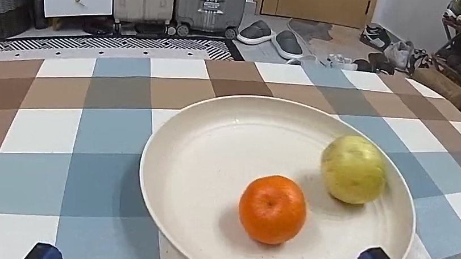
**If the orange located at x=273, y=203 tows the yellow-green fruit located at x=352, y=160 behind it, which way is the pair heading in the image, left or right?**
left

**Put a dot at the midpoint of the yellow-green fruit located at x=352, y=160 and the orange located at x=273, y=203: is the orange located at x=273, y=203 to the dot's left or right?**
left

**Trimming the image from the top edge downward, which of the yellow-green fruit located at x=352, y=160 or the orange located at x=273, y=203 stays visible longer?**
the orange

